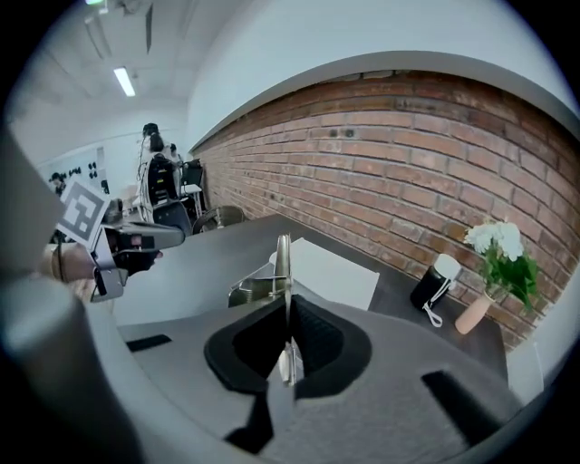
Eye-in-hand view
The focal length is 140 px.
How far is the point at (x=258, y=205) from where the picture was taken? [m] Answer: 1.02
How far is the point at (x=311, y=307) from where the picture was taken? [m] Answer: 0.08
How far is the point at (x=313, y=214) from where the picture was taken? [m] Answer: 0.66
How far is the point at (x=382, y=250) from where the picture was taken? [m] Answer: 0.46
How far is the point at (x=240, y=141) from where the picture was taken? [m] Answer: 1.01
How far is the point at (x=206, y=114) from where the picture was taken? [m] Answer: 1.22
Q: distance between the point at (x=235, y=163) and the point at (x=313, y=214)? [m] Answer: 0.98
